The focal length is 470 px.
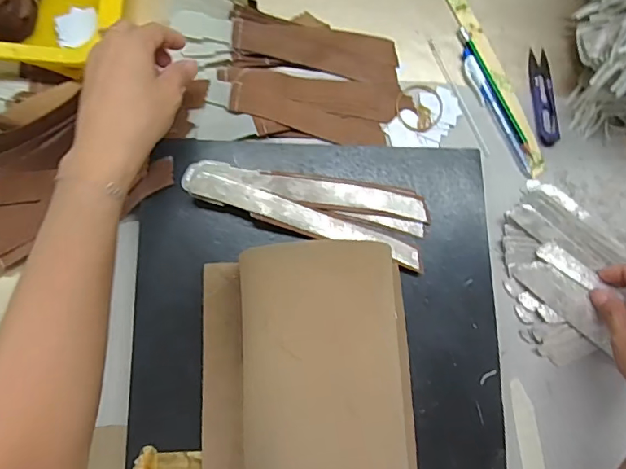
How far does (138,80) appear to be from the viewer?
1.058ft

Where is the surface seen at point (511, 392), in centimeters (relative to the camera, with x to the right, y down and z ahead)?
(17.8, 14.2, 41.3)

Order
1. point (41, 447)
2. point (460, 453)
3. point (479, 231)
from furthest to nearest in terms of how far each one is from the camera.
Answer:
point (479, 231) > point (460, 453) > point (41, 447)

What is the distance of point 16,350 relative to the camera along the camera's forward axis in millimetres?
275

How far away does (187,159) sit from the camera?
15.78 inches

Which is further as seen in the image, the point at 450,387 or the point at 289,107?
the point at 289,107

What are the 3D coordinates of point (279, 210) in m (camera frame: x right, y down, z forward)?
(-0.027, -0.019, 0.384)

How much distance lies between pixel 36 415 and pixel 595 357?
441mm

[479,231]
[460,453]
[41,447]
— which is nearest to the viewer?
[41,447]

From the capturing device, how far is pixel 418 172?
0.42 m

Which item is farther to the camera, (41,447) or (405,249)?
(405,249)

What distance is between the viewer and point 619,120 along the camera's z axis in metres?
0.47

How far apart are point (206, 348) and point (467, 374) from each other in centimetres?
21.9

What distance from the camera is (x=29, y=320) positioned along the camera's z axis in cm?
28.1

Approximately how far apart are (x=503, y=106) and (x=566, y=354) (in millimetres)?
239

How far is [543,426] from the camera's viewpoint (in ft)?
1.35

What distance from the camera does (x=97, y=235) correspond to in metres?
0.30

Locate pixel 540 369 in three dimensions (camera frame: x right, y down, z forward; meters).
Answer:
(0.206, 0.122, 0.417)

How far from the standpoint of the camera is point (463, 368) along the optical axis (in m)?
0.39

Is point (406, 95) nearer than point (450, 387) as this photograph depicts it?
No

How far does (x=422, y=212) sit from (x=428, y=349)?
4.64 inches

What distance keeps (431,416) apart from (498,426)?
0.06m

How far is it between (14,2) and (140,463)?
38.8 cm
